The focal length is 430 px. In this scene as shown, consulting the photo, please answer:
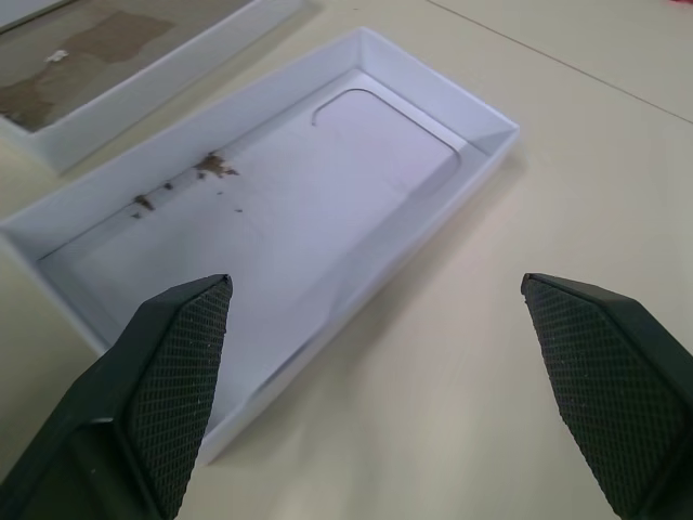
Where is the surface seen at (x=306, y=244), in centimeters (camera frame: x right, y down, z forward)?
(-1.5, -0.7, 19.2)

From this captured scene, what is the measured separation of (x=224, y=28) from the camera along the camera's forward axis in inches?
9.60

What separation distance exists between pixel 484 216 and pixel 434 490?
13.4cm

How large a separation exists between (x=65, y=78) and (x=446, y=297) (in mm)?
224

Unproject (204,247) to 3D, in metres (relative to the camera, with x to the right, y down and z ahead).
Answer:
(-0.059, -0.005, 0.184)

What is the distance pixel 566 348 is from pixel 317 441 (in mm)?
96

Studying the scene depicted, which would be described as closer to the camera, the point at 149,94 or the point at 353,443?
the point at 353,443

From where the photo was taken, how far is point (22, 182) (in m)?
0.188

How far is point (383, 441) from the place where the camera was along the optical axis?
0.154 metres

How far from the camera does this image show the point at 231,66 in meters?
0.252

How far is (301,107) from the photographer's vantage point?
24.0cm

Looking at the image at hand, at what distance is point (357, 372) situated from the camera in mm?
165

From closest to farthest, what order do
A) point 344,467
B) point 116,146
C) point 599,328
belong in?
point 599,328 < point 344,467 < point 116,146

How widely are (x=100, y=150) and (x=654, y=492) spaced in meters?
0.233

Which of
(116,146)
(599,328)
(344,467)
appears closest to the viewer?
(599,328)

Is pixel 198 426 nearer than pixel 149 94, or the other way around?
pixel 198 426

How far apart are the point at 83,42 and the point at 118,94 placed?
0.068 metres

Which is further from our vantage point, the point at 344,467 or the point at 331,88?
the point at 331,88

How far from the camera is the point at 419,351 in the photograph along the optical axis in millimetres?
174

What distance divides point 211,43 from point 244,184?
9.7 cm

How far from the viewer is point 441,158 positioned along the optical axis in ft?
0.771

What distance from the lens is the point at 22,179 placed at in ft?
0.620

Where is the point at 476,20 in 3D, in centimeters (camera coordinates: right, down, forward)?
(10.4, -18.2, 32.1)
